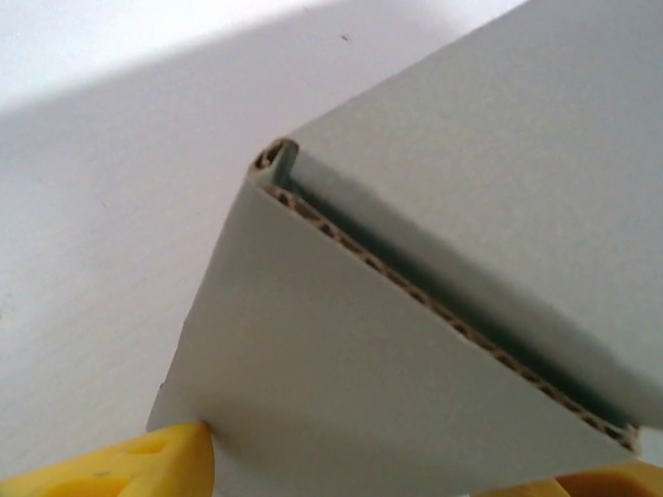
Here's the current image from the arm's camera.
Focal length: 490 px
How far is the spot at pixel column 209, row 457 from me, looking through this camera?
8.9 cm
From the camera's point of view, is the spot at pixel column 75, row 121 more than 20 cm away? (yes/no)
no
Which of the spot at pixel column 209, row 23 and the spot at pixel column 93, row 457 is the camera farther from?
the spot at pixel column 209, row 23
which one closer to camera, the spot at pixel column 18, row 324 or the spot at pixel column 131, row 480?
the spot at pixel column 131, row 480
